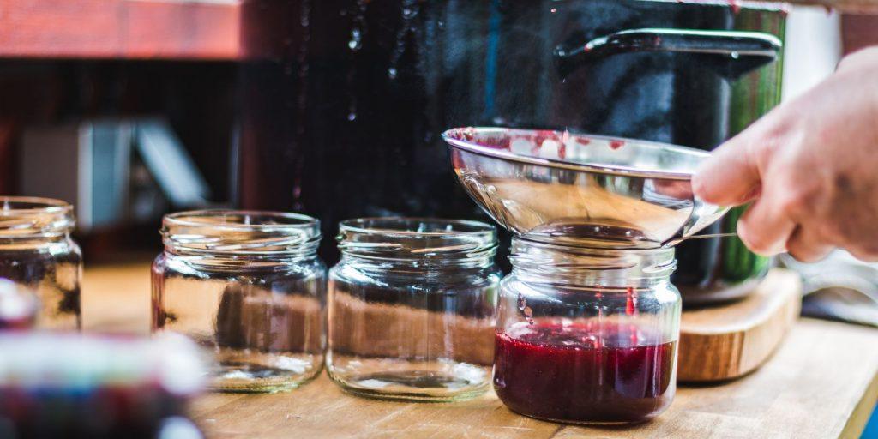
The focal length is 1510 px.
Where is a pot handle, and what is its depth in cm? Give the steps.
Pixel: (682, 40)
Edges: (556, 47), (779, 49)
Apparent size = √((779 − 556)² + (49 − 47)²) = 223 px
Real size ≈ 11.7 cm
Depth = focal length × real size / apparent size = 1510 × 11.7 / 223 = 79.2 cm
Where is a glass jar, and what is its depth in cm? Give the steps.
Pixel: (586, 333)
Edges: (497, 336), (678, 331)
Apparent size = √((678 − 497)² + (336 − 331)²) = 181 px
Real size ≈ 8.6 cm
Depth = focal length × real size / apparent size = 1510 × 8.6 / 181 = 71.7 cm
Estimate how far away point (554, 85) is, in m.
0.792
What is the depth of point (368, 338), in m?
0.750
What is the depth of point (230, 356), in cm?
75.1
